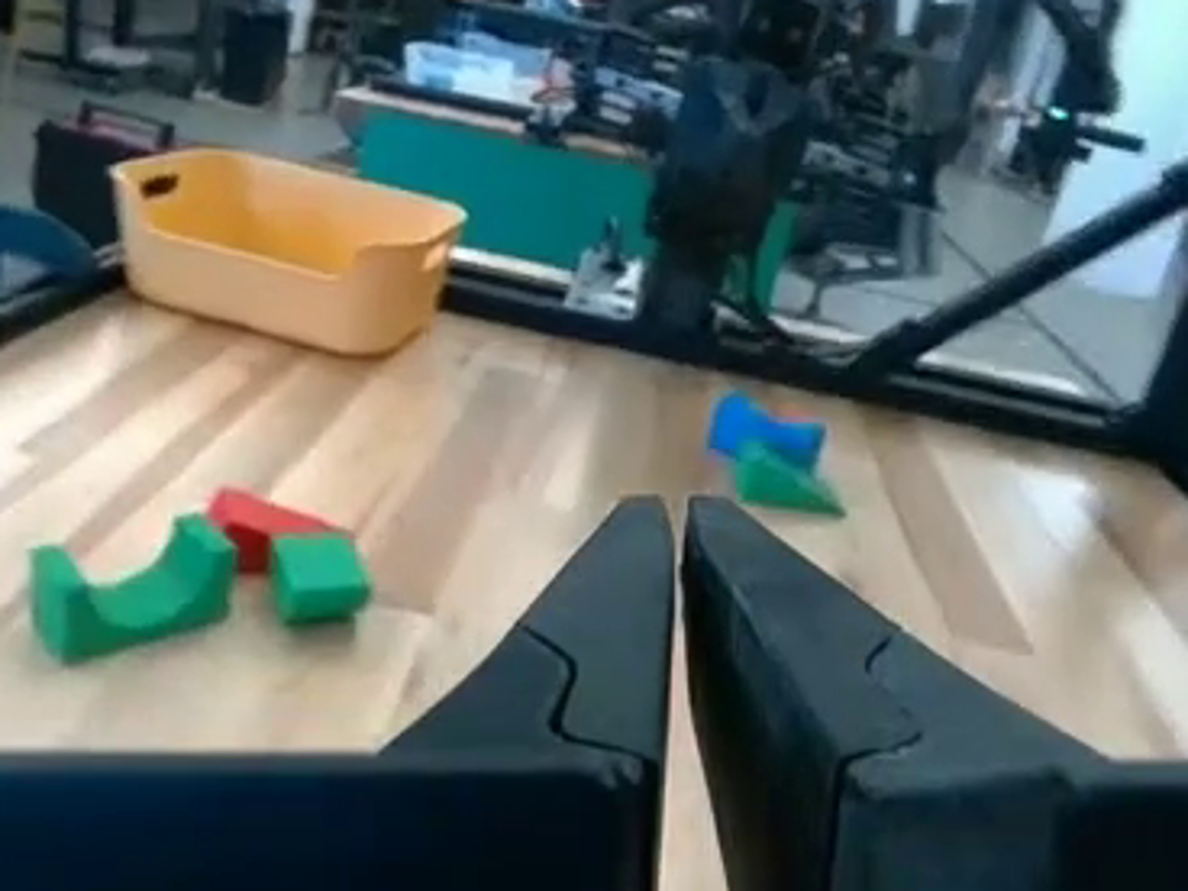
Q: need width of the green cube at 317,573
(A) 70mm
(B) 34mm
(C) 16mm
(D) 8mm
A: B
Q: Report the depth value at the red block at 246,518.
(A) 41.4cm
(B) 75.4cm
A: A
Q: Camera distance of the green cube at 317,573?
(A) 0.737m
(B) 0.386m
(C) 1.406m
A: B
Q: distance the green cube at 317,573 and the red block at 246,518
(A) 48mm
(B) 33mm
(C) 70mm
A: A
